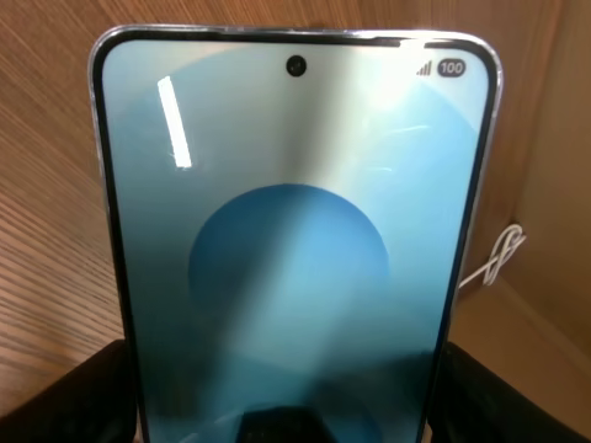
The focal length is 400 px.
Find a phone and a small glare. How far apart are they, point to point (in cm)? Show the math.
Phone: pixel (292, 140), depth ≈ 7.1 cm
Small glare: pixel (182, 161), depth ≈ 7.3 cm
Offset in the image plane ≈ 2.0 cm
Depth offset = 7.3 − 7.1 = 0.2 cm
Straight-line distance = √(offset in the image plane² + depth offset²) = √(2.0² + 0.2²) = 2.0 cm
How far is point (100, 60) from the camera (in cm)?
6.7
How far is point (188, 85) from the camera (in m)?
0.068
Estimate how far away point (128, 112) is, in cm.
7.0
